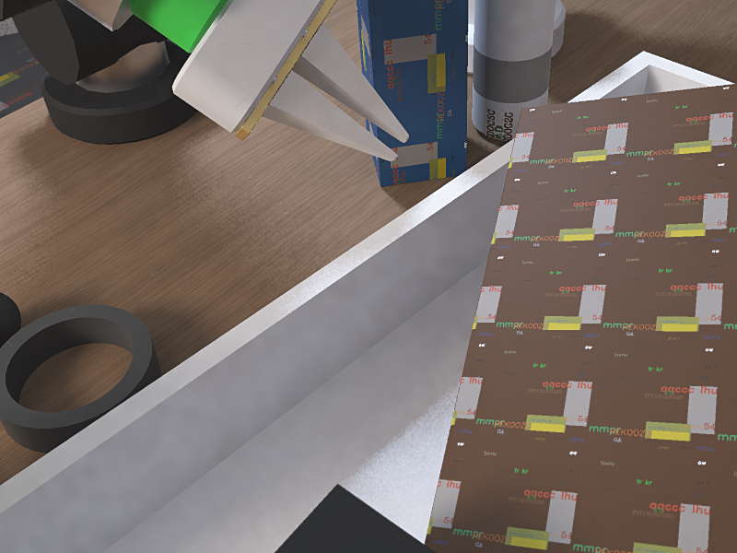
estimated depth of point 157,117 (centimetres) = 73.2
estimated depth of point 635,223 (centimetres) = 43.0
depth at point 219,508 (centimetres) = 46.7
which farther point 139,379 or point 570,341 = point 139,379
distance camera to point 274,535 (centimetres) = 45.3
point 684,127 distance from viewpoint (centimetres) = 45.1
